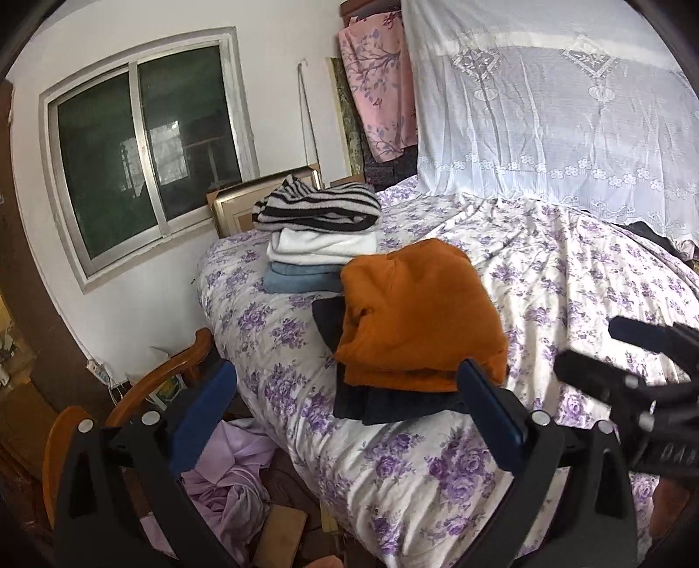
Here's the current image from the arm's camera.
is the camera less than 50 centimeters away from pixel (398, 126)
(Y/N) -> N
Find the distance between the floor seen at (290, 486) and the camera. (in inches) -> 18.5 inches
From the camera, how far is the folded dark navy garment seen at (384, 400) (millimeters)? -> 217 millimeters
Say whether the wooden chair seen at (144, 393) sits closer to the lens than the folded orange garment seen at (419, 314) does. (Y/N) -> N
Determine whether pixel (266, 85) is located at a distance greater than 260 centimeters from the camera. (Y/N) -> N
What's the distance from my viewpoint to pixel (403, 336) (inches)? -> 8.4 inches
